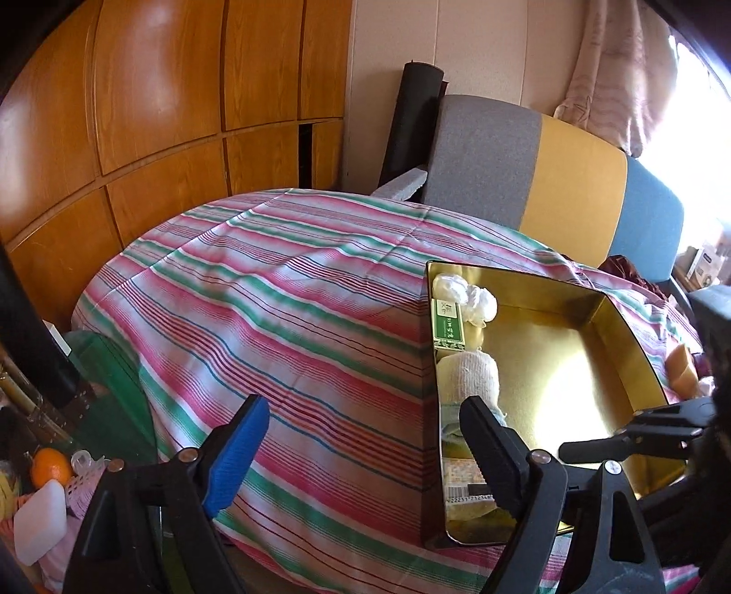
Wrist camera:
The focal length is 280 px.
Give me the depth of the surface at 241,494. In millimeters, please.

157 millimeters

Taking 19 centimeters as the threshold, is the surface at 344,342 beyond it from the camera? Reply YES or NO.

YES

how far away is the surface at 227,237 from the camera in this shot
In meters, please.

0.430 meters

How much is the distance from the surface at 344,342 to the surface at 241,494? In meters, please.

0.169 meters

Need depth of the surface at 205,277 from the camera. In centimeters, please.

34.3 centimeters

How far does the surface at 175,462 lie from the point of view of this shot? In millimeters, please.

64 millimeters

